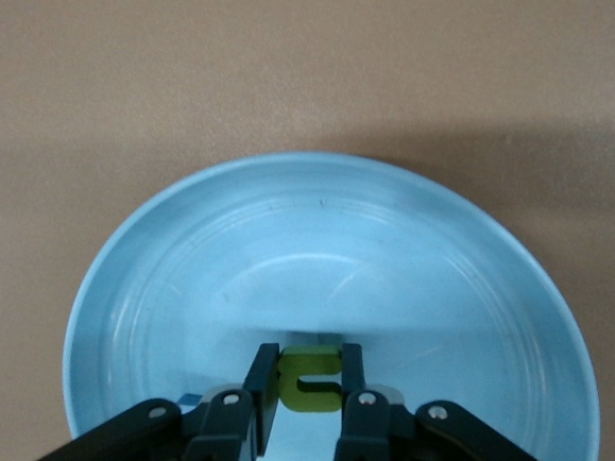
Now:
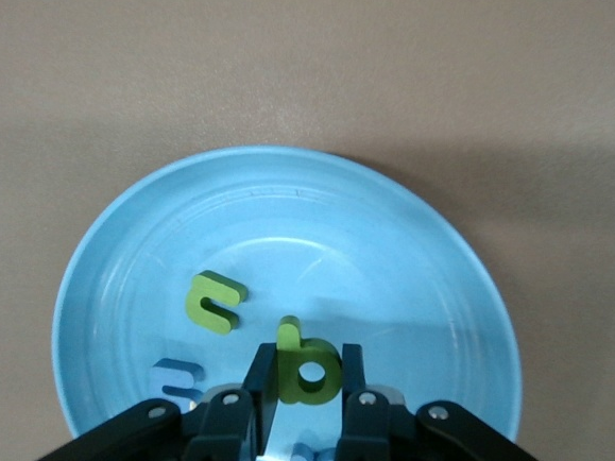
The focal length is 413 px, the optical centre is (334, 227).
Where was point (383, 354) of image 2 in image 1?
[430, 376]
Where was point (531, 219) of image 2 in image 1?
[590, 213]
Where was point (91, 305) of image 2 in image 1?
[104, 342]
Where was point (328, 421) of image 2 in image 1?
hidden
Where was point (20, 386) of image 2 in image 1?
[35, 431]
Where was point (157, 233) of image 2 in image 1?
[170, 258]
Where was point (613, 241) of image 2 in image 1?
out of view
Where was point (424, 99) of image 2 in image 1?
[457, 86]
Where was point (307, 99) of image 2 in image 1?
[325, 97]
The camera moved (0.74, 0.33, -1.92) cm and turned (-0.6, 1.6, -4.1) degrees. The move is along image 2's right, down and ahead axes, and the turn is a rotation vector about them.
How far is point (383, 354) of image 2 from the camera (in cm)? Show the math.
Match in image 1: (430, 376)
Lens distortion: small
Corrected for the turn = (430, 376) rotated by (0.6, -1.6, 4.1) degrees = (407, 376)
Disparity in x = 407 − 383 = 24 px
Pixels from centre = 407 − 334 = 73 px
Depth = (focal length × move right − pixels from centre × move ahead) / disparity = (413 × 0.74 − 73 × (-1.92)) / 24 = (305.62 − (-140.16)) / 24 = 445.78 / 24 = 18.6 cm
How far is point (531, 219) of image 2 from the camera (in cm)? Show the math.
Match in image 1: (590, 213)
Lens distortion: small
Corrected for the turn = (590, 213) rotated by (0.6, -1.6, 4.1) degrees = (575, 227)
Disparity in x = 575 − 531 = 44 px
Pixels from centre = 575 − 334 = 241 px
Depth = (focal length × move right − pixels from centre × move ahead) / disparity = (413 × 0.74 − 241 × (-1.92)) / 44 = (305.62 − (-462.72)) / 44 = 768.34 / 44 = 17.5 cm
